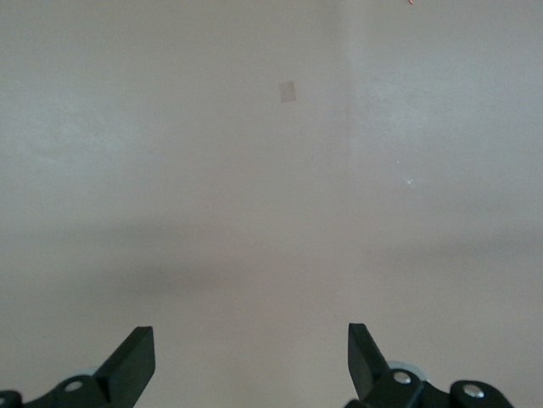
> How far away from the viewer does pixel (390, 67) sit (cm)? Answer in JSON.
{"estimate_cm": 51.3}
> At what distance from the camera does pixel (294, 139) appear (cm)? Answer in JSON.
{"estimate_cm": 52.6}
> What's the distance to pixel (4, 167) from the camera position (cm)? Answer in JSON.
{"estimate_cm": 52.4}
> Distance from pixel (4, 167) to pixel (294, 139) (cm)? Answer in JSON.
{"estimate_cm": 46.8}
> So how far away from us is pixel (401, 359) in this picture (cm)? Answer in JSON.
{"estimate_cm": 58.8}
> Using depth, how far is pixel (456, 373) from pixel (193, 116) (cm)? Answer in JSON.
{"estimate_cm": 64.6}
